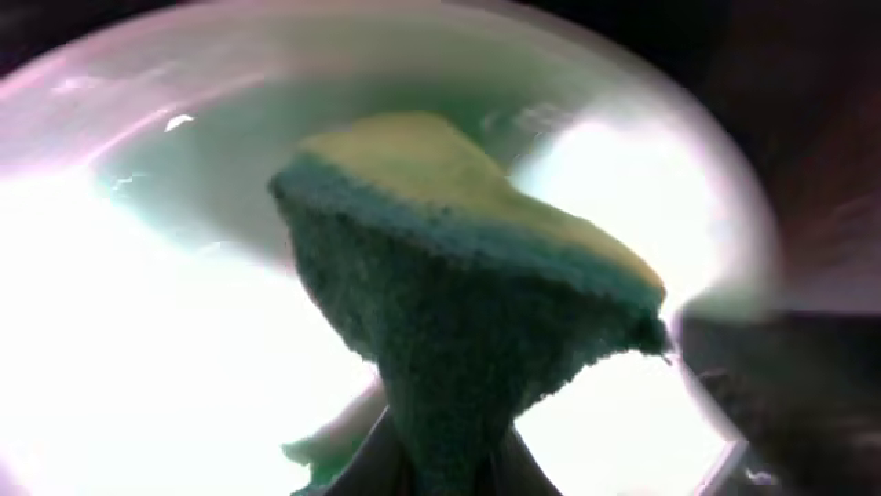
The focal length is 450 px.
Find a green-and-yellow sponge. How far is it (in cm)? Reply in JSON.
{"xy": [468, 288], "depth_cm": 7.3}
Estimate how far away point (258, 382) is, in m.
0.109
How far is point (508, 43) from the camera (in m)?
0.085
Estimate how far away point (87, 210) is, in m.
0.086
